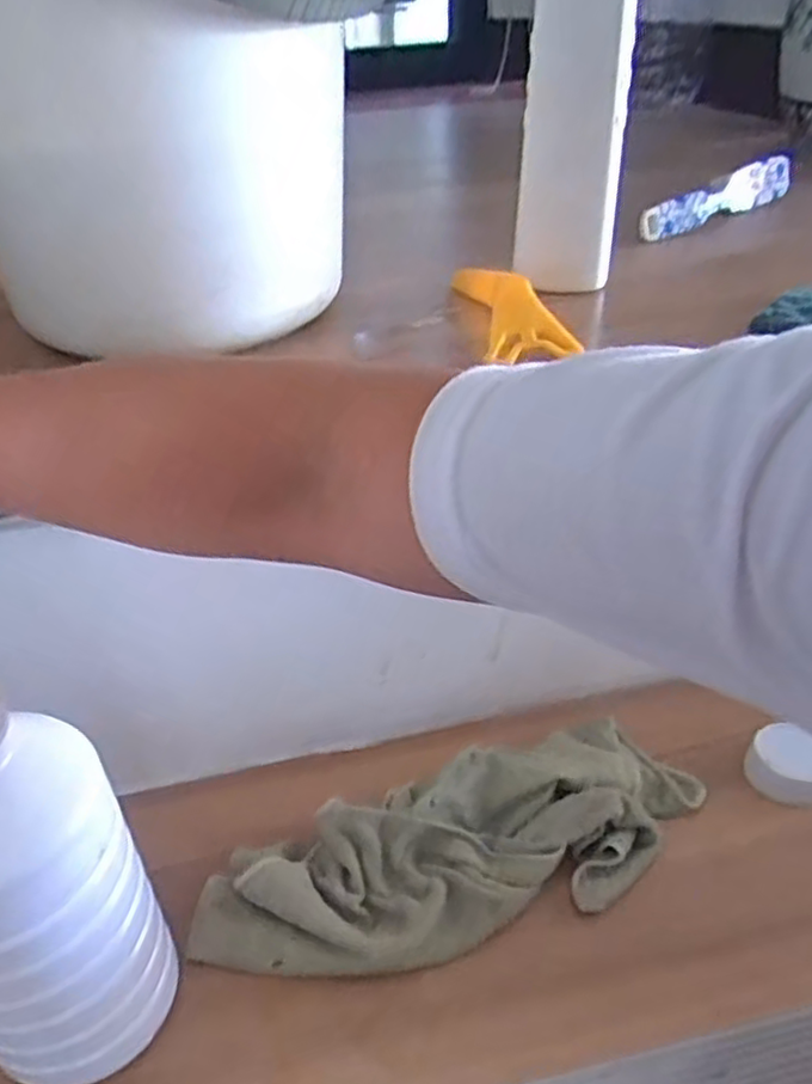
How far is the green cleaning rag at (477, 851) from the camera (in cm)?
43.2
